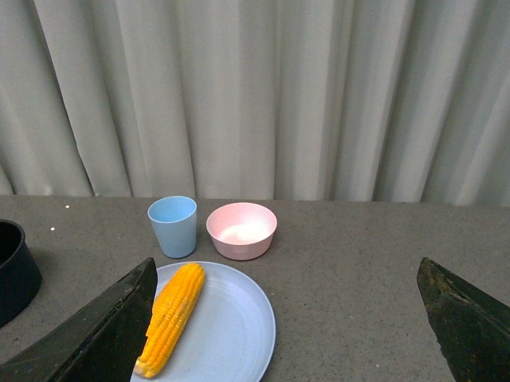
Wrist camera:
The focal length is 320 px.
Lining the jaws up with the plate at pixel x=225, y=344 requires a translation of 0.045 m to the left and 0.282 m down.
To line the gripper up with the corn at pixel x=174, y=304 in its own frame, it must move 0.240 m down.
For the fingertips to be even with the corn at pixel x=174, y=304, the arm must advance 0.191 m.
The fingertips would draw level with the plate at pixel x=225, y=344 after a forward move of 0.167 m.
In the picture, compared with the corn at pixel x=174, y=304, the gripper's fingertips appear higher.
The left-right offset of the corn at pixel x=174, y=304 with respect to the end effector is 0.108 m to the left.
